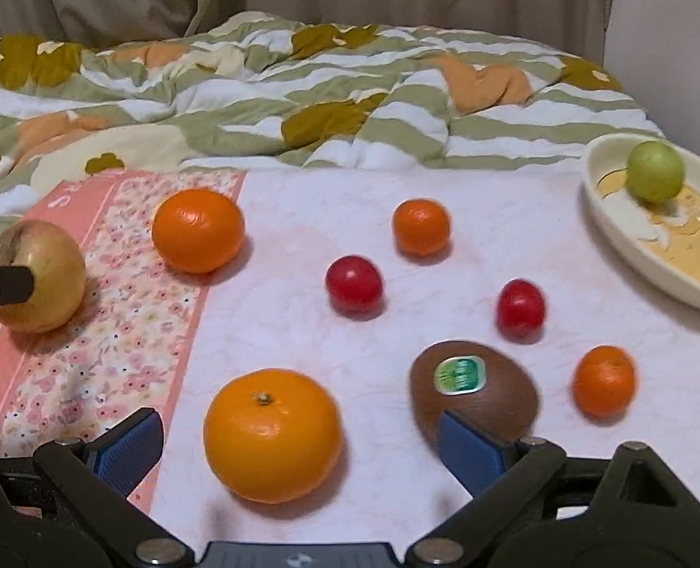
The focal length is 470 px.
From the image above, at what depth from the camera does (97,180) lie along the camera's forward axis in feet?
1.218

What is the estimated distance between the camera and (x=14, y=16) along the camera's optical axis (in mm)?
1049

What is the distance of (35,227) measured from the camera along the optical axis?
24.0 centimetres

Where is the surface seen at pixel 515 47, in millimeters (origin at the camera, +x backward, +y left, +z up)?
(-1082, -445, 618)

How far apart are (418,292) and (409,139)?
455 mm

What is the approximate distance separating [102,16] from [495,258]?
4.492 ft

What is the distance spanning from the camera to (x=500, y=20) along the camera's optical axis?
50.60 inches

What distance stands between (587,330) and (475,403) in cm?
11.8

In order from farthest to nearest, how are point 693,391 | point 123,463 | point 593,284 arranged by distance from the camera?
point 593,284, point 693,391, point 123,463

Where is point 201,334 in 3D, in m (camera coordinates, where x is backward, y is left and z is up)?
(-0.261, 0.084, -0.029)

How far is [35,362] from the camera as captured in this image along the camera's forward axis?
24.3cm

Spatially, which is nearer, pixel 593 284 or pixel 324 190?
pixel 593 284

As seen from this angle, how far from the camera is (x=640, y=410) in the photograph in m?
0.221

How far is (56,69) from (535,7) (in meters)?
1.370

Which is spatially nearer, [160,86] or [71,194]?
[71,194]

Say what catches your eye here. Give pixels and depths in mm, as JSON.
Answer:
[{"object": "orange", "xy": [272, 435], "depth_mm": 172}]

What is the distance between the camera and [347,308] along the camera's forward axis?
0.263 meters

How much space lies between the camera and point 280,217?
33.0cm
